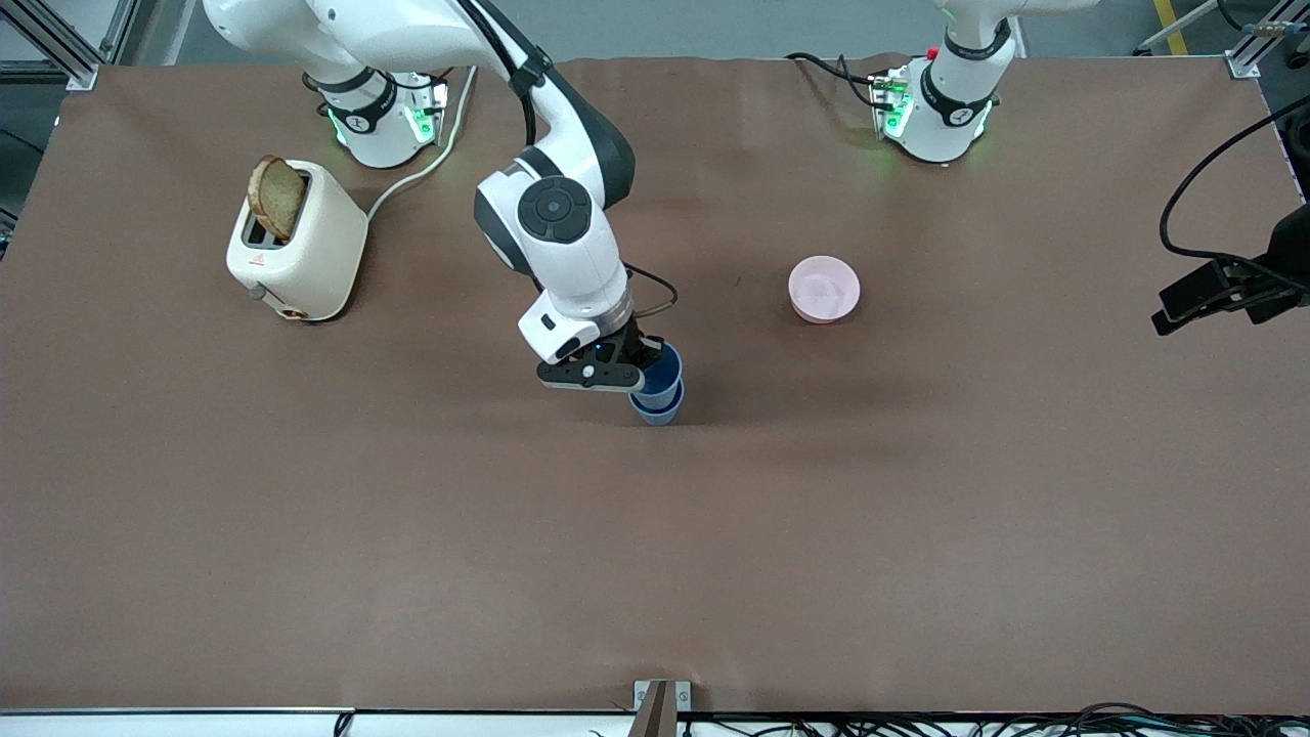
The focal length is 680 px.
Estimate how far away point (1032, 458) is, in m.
1.076
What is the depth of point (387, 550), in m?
1.048
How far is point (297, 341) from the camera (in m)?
1.181
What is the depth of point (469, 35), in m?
0.651
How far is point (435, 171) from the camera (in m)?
1.294
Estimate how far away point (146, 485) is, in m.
1.094
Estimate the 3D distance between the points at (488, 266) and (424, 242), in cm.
13.5
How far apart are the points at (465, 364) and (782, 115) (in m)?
0.777
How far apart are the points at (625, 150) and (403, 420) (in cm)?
65.2
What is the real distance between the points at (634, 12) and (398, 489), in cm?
211.1
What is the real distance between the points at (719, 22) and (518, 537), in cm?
214.7
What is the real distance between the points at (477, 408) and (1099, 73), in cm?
137.6
